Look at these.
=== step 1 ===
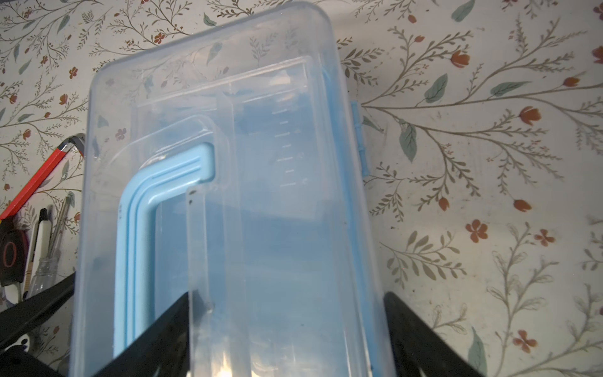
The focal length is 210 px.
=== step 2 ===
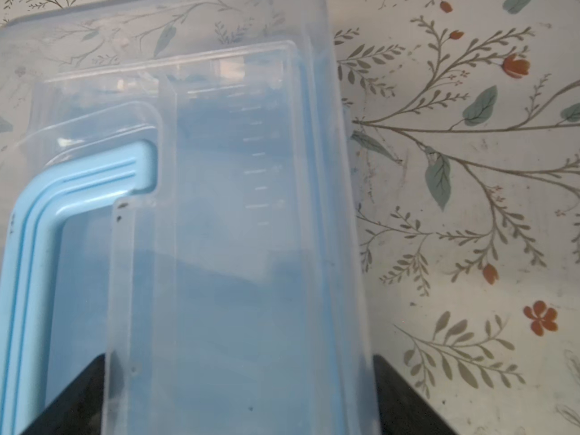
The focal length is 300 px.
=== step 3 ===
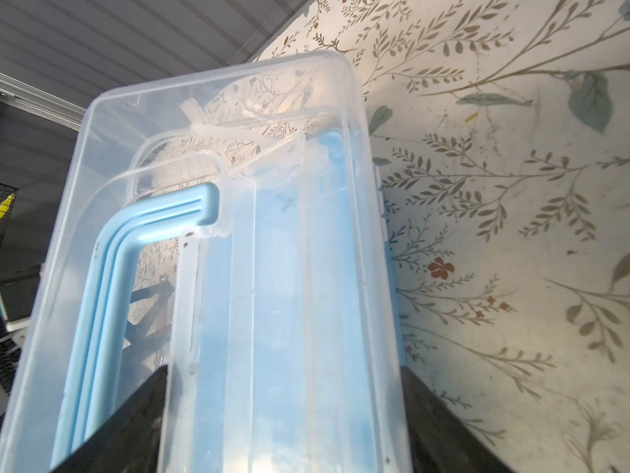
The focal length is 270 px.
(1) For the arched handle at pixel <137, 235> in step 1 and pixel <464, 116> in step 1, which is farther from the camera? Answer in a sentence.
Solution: Of the arched handle at pixel <137, 235> in step 1 and pixel <464, 116> in step 1, the one with the larger depth is pixel <464, 116> in step 1.
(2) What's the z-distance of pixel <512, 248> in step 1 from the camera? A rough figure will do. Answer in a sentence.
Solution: The camera's distance to pixel <512, 248> in step 1 comes out to 17 centimetres.
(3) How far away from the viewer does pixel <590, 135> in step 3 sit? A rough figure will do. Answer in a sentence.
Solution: The camera is separated from pixel <590, 135> in step 3 by 16 centimetres.
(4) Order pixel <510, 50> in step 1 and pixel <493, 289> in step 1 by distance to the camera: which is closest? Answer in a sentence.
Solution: Between pixel <510, 50> in step 1 and pixel <493, 289> in step 1, the one that comes first in depth is pixel <493, 289> in step 1.
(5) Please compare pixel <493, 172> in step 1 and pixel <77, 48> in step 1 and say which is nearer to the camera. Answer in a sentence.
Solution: In the depth comparison of pixel <493, 172> in step 1 and pixel <77, 48> in step 1, the closer one is pixel <493, 172> in step 1.
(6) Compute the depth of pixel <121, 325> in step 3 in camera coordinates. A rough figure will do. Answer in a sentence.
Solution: Pixel <121, 325> in step 3 is at a depth of 9 centimetres.
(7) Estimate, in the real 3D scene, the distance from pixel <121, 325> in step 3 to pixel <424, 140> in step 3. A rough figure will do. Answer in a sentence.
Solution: The Euclidean distance from pixel <121, 325> in step 3 to pixel <424, 140> in step 3 measures 22 centimetres.
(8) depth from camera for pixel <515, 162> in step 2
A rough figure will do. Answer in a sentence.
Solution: The camera is separated from pixel <515, 162> in step 2 by 21 centimetres.
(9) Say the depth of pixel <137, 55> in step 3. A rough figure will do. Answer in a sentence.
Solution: Relative to the camera, pixel <137, 55> in step 3 sits at a depth of 48 centimetres.
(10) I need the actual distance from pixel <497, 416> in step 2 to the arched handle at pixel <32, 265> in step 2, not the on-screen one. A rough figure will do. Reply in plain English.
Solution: Straight-line distance, pixel <497, 416> in step 2 to the arched handle at pixel <32, 265> in step 2: 24 centimetres.
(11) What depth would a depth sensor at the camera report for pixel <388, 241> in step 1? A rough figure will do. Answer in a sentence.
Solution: The range from the camera to pixel <388, 241> in step 1 is 19 centimetres.
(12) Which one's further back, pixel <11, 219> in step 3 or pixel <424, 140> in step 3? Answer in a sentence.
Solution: Checking pixel <11, 219> in step 3 against pixel <424, 140> in step 3, the farther from the camera turns out to be pixel <11, 219> in step 3.
